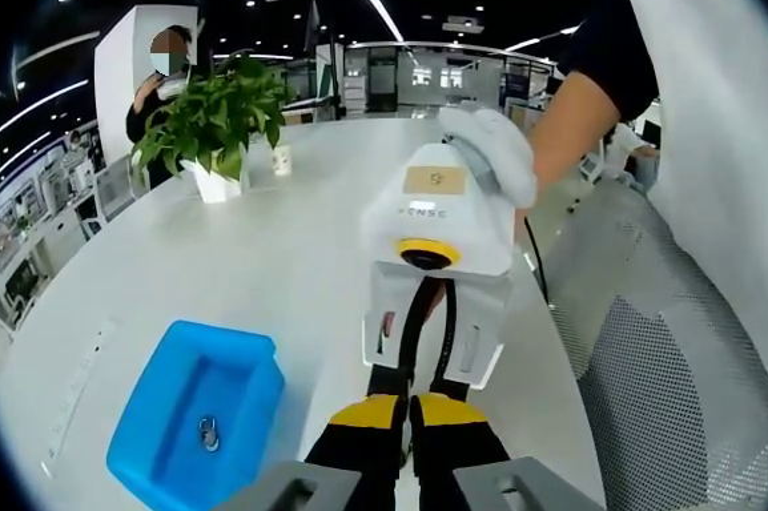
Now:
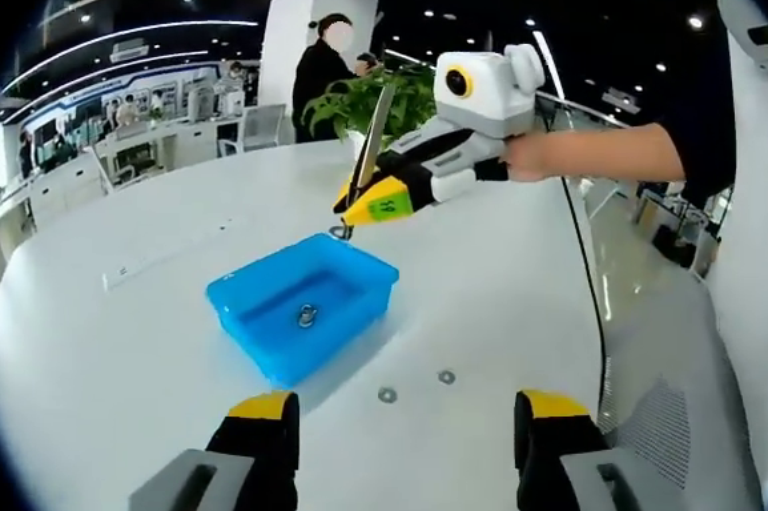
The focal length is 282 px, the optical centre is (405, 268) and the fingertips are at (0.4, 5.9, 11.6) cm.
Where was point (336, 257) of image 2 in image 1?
[203, 341]
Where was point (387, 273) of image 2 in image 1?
[262, 345]
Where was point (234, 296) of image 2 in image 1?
[134, 450]
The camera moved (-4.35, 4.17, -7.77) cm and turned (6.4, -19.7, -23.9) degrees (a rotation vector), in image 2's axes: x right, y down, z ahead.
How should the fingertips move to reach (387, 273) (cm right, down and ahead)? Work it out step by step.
Same point in image 1: (262, 345)
Lens distortion: large, but it mostly cancels out here
Without the rotation = (262, 345) rotated by (-6.4, 19.7, 23.9) degrees = (343, 327)
Shift in y = 327 - 273 = 54 px
Pixels from centre = 327 - 268 = 59 px
Depth = (focal length · move down - pixels from centre · move ahead) / shift = (282 · 4.17 - 59 · (-7.77)) / 54 = (1175.94 - (-458.43)) / 54 = 1634.37 / 54 = 30.3 cm
Right of the camera = (x - centre x) · depth / focal length = (387 - 405) · 30.3 / 282 = -1.9 cm
Down from the camera = (y - centre y) · depth / focal length = (273 - 268) · 30.3 / 282 = 0.5 cm
From the fingertips = (right, down, depth) - fingertips = (-1.9, 0.5, 30.3) - (0.4, 5.9, 11.6) = (-2.3, -5.4, 18.7) cm
If I closed now, would that point be between the fingertips? no
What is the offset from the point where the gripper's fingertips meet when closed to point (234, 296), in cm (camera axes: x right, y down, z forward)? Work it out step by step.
Same point in image 1: (134, 450)
Lens distortion: too large to triangulate
Depth by eye ≈ 25.0 cm
Right of the camera ≈ -17.4 cm
Down from the camera ≈ 2.8 cm
From the fingertips = (right, down, depth) - fingertips = (-17.4, 2.8, 25.0) - (0.4, 5.9, 11.6) = (-17.8, -3.1, 13.4) cm
If I closed now, would that point be between the fingertips? no
